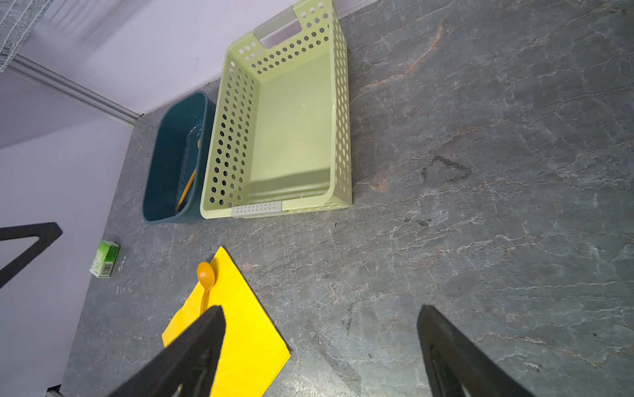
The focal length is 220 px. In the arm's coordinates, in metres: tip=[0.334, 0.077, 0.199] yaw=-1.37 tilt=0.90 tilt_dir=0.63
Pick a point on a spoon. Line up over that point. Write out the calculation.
Spoon: pixel (205, 270)
Going straight down, the gripper lands at: (395, 289)
Error right in the picture ≈ -0.307 m
Error up in the picture ≈ 0.022 m
Picture right, in the arm's axes = (cos(yaw), sin(yaw)) = (cos(-1.37), sin(-1.37)) = (0.199, -0.980)
Picture up, in the arm's axes = (-sin(yaw), cos(yaw)) = (0.980, 0.199)
Move = error right × picture right + error up × picture up = -0.307 × (0.199, -0.980) + 0.022 × (0.980, 0.199) = (-0.040, 0.305) m
New position = tip + move = (0.334, 0.077) + (-0.040, 0.305) = (0.294, 0.382) m
Length of the move = √((-0.040)² + 0.305²) = 0.308 m
Lined up already (within 0.02 m)? 0.308 ≥ 0.02, so no
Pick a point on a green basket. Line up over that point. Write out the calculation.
Green basket: pixel (278, 161)
Going straight down, the gripper lands at: (395, 289)
Error right in the picture ≈ -0.170 m
Error up in the picture ≈ 0.185 m
Picture right, in the arm's axes = (cos(yaw), sin(yaw)) = (cos(-1.37), sin(-1.37)) = (0.199, -0.980)
Picture up, in the arm's axes = (-sin(yaw), cos(yaw)) = (0.980, 0.199)
Move = error right × picture right + error up × picture up = -0.170 × (0.199, -0.980) + 0.185 × (0.980, 0.199) = (0.147, 0.203) m
New position = tip + move = (0.334, 0.077) + (0.147, 0.203) = (0.481, 0.280) m
Length of the move = √(0.147² + 0.203²) = 0.251 m
Lined up already (within 0.02 m)? 0.251 ≥ 0.02, so no
